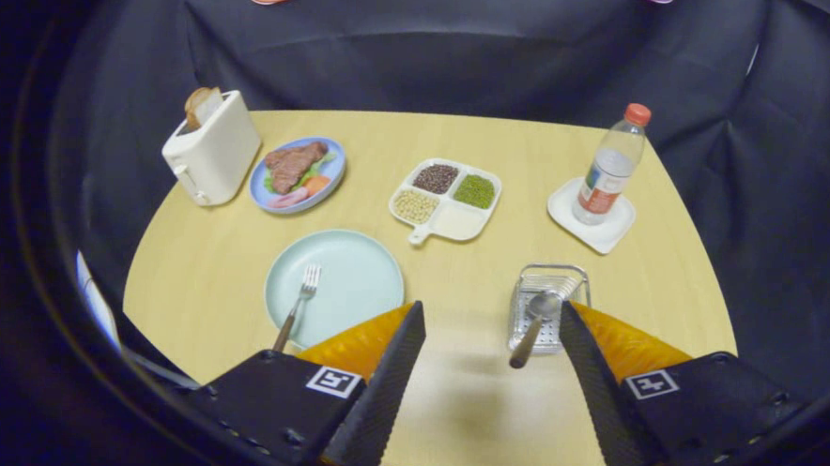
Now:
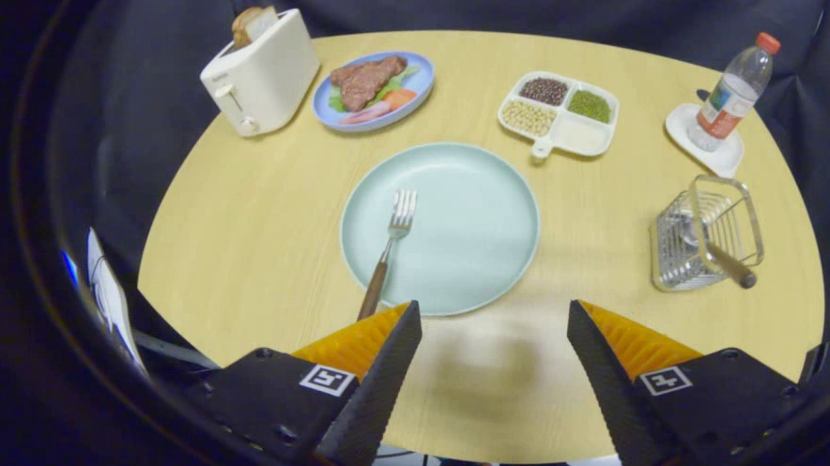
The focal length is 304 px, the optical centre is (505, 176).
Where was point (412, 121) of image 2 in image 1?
[324, 206]
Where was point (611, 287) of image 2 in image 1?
[467, 354]
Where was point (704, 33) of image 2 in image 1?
[626, 89]
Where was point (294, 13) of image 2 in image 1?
[236, 95]
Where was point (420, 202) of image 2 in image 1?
[322, 275]
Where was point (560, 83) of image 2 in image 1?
[451, 170]
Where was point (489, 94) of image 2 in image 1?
[390, 180]
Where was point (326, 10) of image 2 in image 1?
[271, 81]
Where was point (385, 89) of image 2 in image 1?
[306, 175]
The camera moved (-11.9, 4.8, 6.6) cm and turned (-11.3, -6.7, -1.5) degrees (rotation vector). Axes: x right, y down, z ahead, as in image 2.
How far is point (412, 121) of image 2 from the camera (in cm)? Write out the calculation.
In image 1: (324, 206)
Lens distortion: too large to triangulate
Depth by eye ≈ 41.6 cm
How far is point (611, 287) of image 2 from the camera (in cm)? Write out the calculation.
In image 1: (467, 354)
Lens distortion: too large to triangulate
Depth by eye ≈ 27.2 cm
